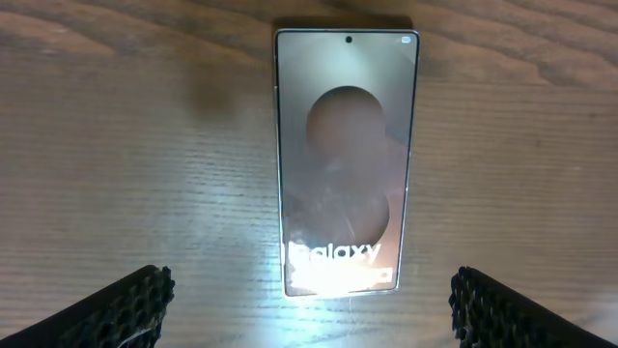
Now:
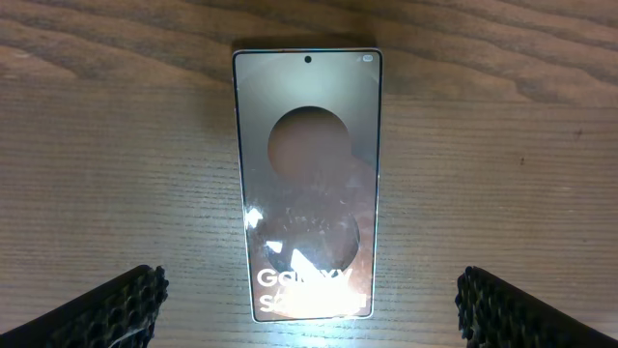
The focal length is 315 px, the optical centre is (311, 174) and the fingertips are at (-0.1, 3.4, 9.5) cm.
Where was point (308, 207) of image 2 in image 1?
[342, 185]
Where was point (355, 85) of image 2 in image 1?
[393, 66]
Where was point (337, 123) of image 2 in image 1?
[374, 103]
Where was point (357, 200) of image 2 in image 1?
[389, 178]
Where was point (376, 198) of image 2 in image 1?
[406, 176]
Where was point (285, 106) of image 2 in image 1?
[324, 86]
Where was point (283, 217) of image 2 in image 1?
[317, 195]
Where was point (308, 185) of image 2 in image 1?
[343, 163]
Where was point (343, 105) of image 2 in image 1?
[380, 86]
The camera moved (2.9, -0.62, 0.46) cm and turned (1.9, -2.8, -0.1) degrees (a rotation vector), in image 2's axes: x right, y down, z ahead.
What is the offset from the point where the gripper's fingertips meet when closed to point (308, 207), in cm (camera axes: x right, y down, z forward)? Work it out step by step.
In image 1: (342, 185)
Lens distortion: small
Without the rotation = (342, 185) rotated by (-1.9, 2.8, 0.1) degrees = (358, 196)
Shift in x = 358 − 308 = 50 px
Pixels from centre = 358 − 311 = 47 px
Depth = (focal length × move right − pixels from centre × move ahead) / shift = (315 × 2.9 − 47 × 0.46) / 50 = (913.5 − 21.62) / 50 = 891.88 / 50 = 17.8 cm
Right of the camera = (x − centre x) × depth / focal length = (308 − 311) × 17.8 / 315 = -0.2 cm
Down from the camera = (y − centre y) × depth / focal length = (207 − 174) × 17.8 / 315 = 1.9 cm
Offset = (right, down, depth) − fingertips = (-0.2, 1.9, 17.8) − (-0.1, 3.4, 9.5) = (-0.1, -1.5, 8.3) cm
Is that point where the fingertips would close? no
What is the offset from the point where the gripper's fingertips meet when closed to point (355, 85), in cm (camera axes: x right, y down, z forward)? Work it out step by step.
In image 1: (393, 66)
Lens distortion: small
Without the rotation = (393, 66) rotated by (-1.9, 2.8, 0.1) degrees = (409, 76)
Shift in x = 409 − 355 = 54 px
Pixels from centre = 409 − 311 = 98 px
Depth = (focal length × move right − pixels from centre × move ahead) / shift = (315 × 2.9 − 98 × 0.46) / 54 = (913.5 − 45.08) / 54 = 868.42 / 54 = 16.1 cm
Right of the camera = (x − centre x) × depth / focal length = (355 − 311) × 16.1 / 315 = 2.2 cm
Down from the camera = (y − centre y) × depth / focal length = (85 − 174) × 16.1 / 315 = -4.5 cm
Offset = (right, down, depth) − fingertips = (2.2, -4.5, 16.1) − (-0.1, 3.4, 9.5) = (2.3, -7.9, 6.6) cm
Is that point where the fingertips would close? no
